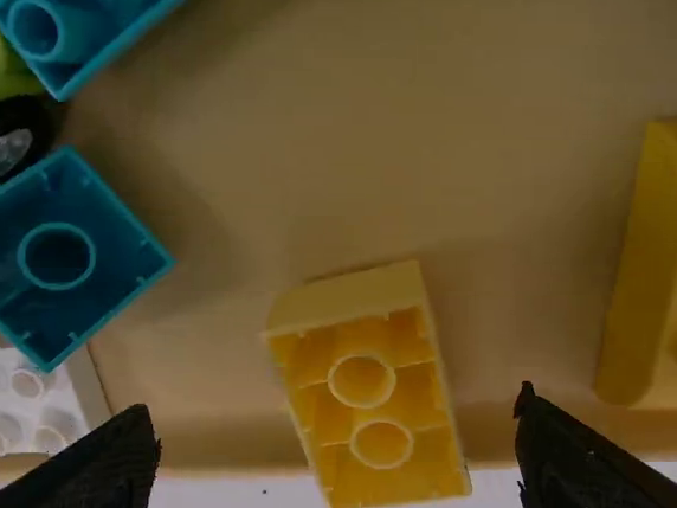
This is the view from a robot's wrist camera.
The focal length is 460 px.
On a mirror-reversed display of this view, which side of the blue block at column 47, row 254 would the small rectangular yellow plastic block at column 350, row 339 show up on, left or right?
Left
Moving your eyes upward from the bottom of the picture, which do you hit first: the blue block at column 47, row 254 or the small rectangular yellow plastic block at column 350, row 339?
The small rectangular yellow plastic block
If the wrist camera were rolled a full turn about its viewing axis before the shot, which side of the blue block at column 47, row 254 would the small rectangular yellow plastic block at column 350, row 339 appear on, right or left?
Right
